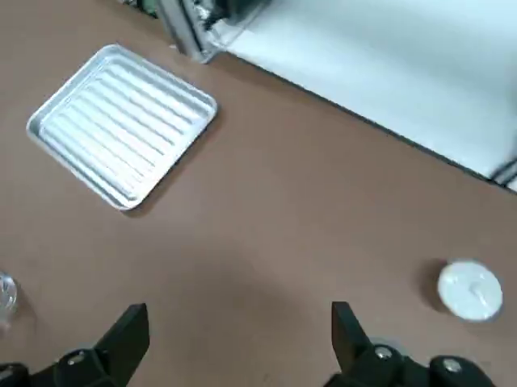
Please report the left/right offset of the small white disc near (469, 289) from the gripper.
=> 7.8 inches to the right.
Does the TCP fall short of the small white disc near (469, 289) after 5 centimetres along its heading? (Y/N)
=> Y.
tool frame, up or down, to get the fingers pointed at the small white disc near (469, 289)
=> Down.
